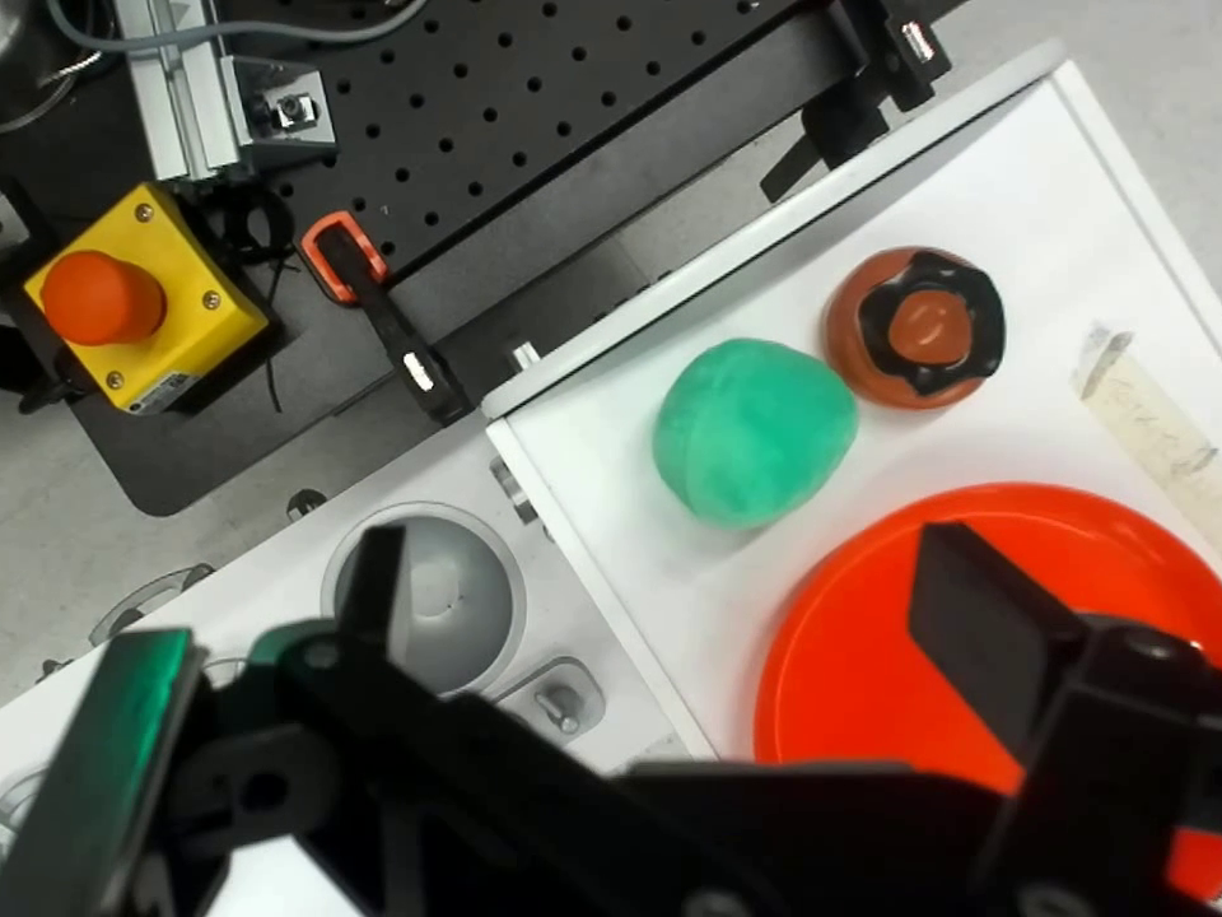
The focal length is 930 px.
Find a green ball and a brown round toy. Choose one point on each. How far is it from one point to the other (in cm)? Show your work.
Green ball: pixel (755, 434), depth ≈ 29.8 cm
Brown round toy: pixel (915, 329), depth ≈ 32.9 cm
Difference in the image plane ≈ 7.5 cm
Depth difference = 32.9 − 29.8 = 3.1 cm
Total distance = √(difference in the image plane² + depth difference²) = √(7.5² + 3.1²) = 8.1 cm
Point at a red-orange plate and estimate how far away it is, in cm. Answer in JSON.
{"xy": [854, 661], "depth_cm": 35.4}
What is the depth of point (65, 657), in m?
1.229
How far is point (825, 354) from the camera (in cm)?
35.4
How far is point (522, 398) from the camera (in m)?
0.341
